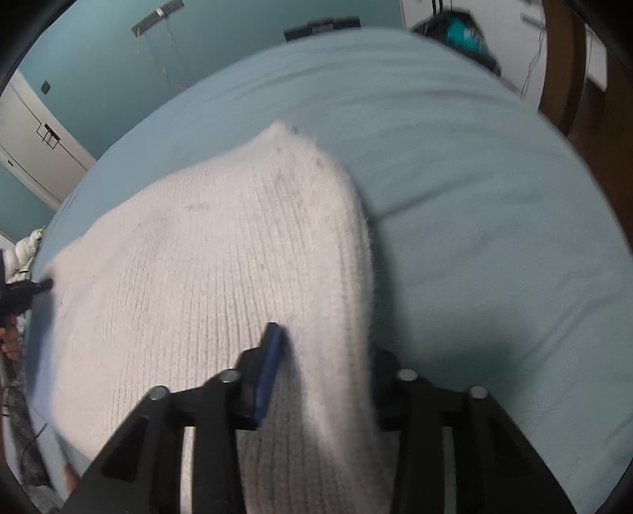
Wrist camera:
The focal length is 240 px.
camera range to the surface at [148, 444] ... 4cm
the surface at [415, 434] depth ... 5cm
more distant: the surface at [177, 396] or the surface at [160, 94] ... the surface at [160, 94]
depth to the surface at [238, 412] ... 7cm
the surface at [394, 406] depth from viewpoint ... 7cm
depth at the surface at [214, 394] ... 7cm
